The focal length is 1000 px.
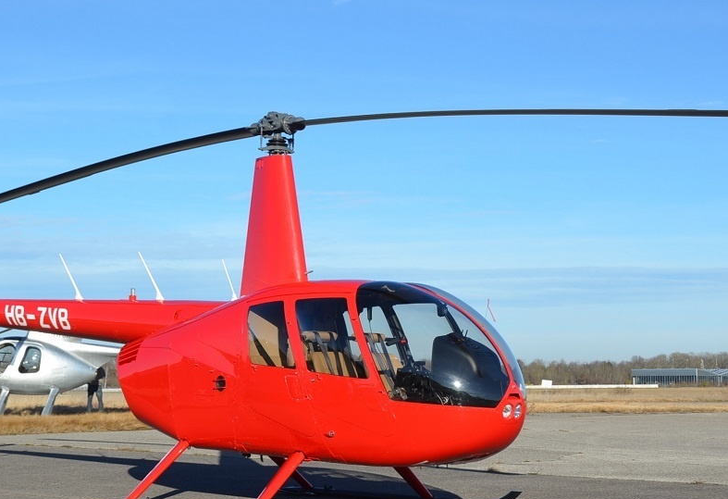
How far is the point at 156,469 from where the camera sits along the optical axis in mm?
11307

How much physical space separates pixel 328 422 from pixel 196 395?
187 cm

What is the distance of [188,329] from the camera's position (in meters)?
11.6

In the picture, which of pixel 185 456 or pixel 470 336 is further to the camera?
pixel 185 456

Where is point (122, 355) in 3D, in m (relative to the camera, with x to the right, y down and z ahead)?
(-3.07, 1.35, 12.58)

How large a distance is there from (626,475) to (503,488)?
10.0 ft

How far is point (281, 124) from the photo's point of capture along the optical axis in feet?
37.4

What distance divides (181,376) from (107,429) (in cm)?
1665

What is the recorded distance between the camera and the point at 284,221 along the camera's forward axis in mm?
11866

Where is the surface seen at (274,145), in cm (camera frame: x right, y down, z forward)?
(-104, -120, 1166)

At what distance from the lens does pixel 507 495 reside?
463 inches

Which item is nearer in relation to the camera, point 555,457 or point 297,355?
point 297,355

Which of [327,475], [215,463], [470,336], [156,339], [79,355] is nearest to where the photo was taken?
[470,336]

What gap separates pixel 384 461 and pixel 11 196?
5.41 m

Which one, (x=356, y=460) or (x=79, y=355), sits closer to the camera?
(x=356, y=460)

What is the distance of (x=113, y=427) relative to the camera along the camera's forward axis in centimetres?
2737

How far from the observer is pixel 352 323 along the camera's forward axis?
1008 centimetres

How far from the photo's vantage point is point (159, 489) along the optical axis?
511 inches

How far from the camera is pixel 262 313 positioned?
10.8m

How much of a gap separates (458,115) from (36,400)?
4287 centimetres

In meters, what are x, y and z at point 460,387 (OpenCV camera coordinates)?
(0.92, 1.32, 9.62)

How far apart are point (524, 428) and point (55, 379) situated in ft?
49.0

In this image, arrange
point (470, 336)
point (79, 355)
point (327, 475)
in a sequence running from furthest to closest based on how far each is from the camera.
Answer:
point (79, 355) > point (327, 475) > point (470, 336)
